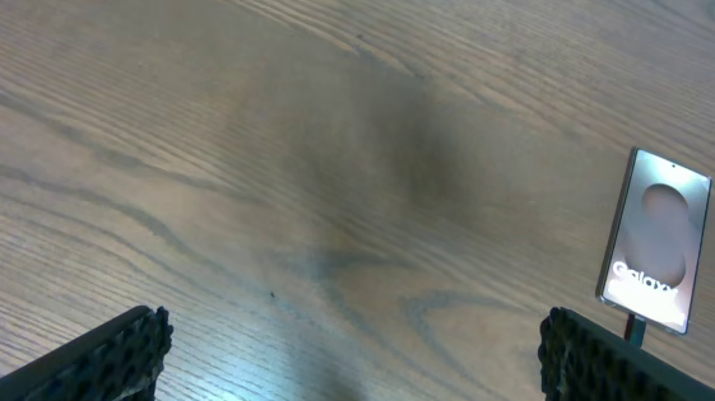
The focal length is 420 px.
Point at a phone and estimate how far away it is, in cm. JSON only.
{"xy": [648, 279], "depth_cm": 37.2}
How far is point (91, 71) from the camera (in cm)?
39.3
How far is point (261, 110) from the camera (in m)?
0.395
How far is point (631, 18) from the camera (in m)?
0.478
